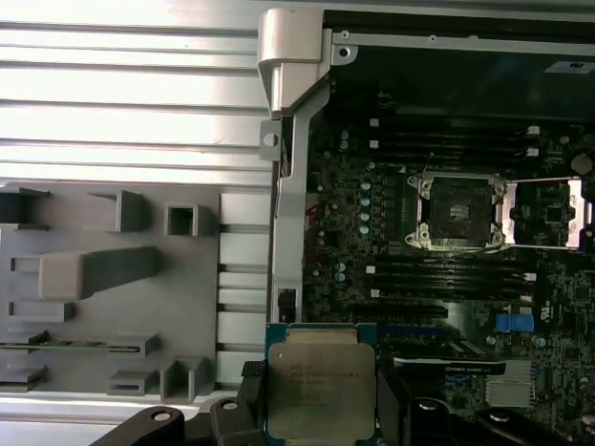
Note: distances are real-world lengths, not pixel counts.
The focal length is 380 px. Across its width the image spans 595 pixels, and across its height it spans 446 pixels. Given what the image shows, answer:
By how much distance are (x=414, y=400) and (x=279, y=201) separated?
0.438 ft

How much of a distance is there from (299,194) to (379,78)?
116 millimetres

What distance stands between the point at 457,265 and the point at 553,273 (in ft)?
0.31

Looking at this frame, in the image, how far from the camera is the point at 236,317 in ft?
1.25

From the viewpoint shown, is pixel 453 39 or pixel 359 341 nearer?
pixel 359 341

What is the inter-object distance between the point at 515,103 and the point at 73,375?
0.48 m

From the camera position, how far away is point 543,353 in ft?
1.18

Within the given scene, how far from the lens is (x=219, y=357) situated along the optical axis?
0.38 metres

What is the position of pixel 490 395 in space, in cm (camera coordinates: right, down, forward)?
(18.2, 16.3, 35.2)

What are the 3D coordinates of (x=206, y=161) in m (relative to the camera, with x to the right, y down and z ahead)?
(-0.092, -0.062, 0.385)

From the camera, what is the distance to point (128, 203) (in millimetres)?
350

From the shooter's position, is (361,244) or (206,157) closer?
(361,244)

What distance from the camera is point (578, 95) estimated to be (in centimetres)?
29.1

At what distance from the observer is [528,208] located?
36.1 cm

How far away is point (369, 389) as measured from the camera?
14.8 centimetres

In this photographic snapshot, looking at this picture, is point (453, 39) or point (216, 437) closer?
point (216, 437)

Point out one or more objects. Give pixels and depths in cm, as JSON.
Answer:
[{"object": "cpu", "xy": [320, 384], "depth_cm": 14.8}]

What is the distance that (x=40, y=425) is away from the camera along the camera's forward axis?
37.7 cm
